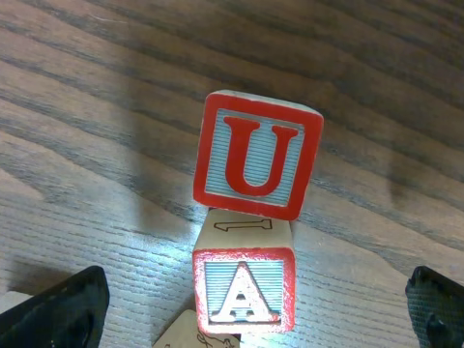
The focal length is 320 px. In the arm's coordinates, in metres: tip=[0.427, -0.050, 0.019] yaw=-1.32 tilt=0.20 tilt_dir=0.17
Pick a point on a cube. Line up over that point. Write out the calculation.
Cube: at (244, 291)
Where the gripper would land: (251, 285)
Gap right in the image ≈ -0.002 m
Gap up in the image ≈ 0.000 m
Image right, in the arm's axes = (cos(yaw), sin(yaw)) = (cos(-1.32), sin(-1.32)) = (0.248, -0.969)
Image up, in the arm's axes = (-sin(yaw), cos(yaw)) = (0.969, 0.248)
Move = gap right × image right + gap up × image up = -0.002 × (0.248, -0.969) + 0.000 × (0.969, 0.248) = (0.000, 0.002) m
Target = tip + move = (0.427, -0.050) + (0.000, 0.002) = (0.427, -0.048) m
Distance to move = √(0.000² + 0.002²) = 0.002 m
Already lined up (within 0.02 m)? 0.002 < 0.02, so yes
